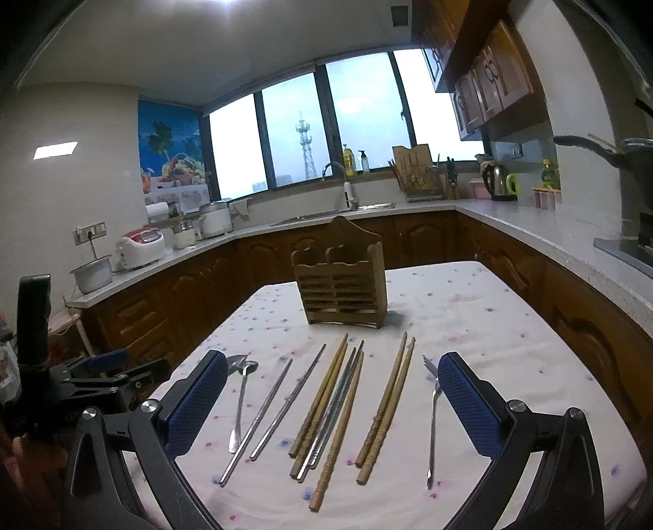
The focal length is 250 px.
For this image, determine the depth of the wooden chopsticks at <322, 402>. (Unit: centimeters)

around 27.0 centimeters

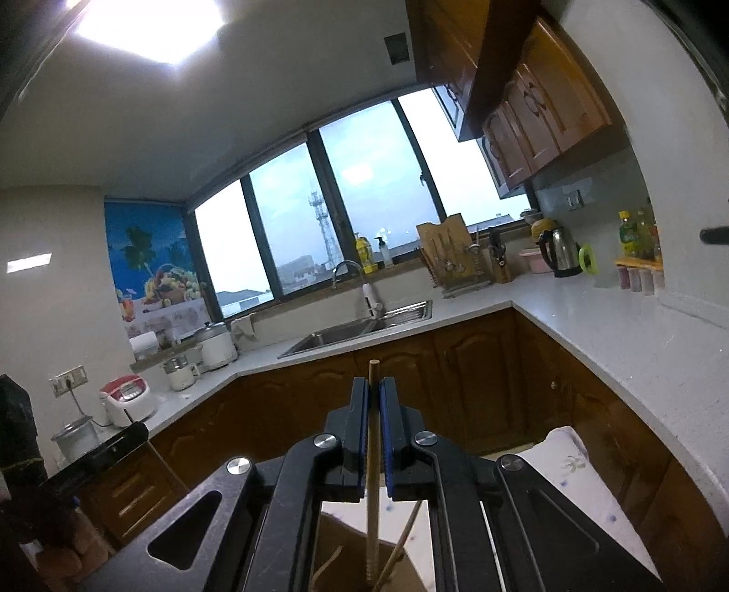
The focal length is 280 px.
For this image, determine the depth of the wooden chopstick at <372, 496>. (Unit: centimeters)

around 10.6 centimeters

